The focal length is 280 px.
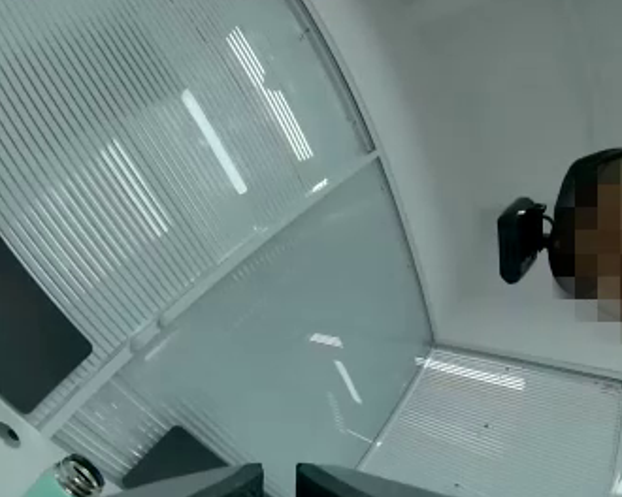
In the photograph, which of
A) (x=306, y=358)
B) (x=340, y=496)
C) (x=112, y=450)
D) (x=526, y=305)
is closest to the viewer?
(x=340, y=496)

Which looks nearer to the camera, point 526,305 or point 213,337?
point 213,337

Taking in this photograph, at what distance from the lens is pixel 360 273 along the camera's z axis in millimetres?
1279

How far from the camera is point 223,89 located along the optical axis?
2.917 feet

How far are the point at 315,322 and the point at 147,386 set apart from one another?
64.5 cm

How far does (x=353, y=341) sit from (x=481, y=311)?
1.22m

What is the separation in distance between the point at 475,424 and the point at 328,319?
3.307 feet

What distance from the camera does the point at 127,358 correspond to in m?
0.58

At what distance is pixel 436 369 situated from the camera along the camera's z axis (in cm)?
163.5

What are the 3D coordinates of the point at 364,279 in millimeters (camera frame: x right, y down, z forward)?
(244, 136, 1294)

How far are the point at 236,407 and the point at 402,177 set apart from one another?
1.36 metres

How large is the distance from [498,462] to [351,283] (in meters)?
1.11

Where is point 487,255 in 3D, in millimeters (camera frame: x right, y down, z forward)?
(1263, -6, 1948)

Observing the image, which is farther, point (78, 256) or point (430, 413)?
point (430, 413)

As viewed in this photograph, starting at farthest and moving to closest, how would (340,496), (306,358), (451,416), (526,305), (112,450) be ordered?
(526,305)
(451,416)
(306,358)
(112,450)
(340,496)

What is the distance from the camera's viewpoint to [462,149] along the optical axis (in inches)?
69.96

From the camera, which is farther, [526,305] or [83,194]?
[526,305]

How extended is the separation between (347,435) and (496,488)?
75.5cm

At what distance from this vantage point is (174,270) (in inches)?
28.64

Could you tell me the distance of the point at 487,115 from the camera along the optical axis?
5.255ft

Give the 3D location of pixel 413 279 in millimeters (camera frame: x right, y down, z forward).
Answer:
(592, 162, 1618)

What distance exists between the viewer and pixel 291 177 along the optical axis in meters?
1.05

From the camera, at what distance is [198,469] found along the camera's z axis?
641 mm
